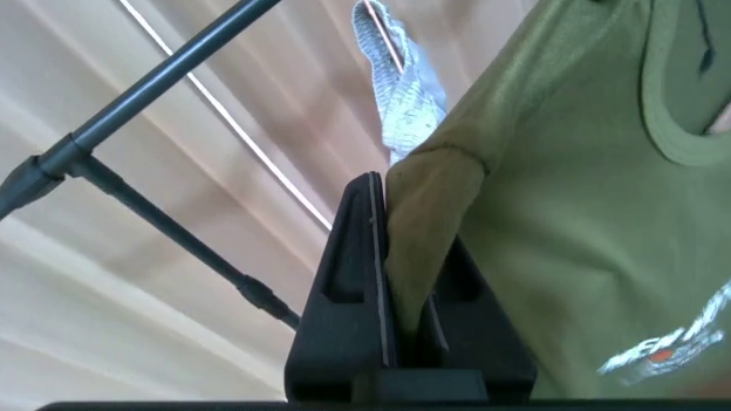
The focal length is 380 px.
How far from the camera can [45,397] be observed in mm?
877

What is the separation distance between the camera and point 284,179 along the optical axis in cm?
81.1

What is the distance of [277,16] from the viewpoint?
641mm

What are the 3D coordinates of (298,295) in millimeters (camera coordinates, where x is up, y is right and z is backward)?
(-244, -184, -1026)

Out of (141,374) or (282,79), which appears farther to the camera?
(141,374)

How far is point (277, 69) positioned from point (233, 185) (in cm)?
25.0

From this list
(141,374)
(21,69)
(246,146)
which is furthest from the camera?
(141,374)

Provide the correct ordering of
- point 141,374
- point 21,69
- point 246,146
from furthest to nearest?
point 141,374 > point 246,146 > point 21,69

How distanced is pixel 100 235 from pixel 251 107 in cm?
38.9

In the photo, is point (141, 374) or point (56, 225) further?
point (141, 374)

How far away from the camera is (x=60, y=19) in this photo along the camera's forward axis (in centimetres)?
53.4

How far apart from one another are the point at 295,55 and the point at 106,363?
0.86 meters

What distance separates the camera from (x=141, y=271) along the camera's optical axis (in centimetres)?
80.3

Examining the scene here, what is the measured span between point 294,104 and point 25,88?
41.5cm

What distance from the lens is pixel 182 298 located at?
886 mm

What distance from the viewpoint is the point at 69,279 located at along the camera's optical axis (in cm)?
74.8

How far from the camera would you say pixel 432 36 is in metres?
0.77

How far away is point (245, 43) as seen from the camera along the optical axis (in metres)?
0.64

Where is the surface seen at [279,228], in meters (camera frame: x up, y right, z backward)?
(-0.055, -0.202, -0.883)

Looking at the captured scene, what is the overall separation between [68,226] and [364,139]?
1.962 ft

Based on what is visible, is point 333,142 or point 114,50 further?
point 333,142

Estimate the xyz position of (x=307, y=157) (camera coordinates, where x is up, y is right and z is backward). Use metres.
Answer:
(0.102, -0.125, -0.808)

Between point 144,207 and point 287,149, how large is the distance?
0.40 m
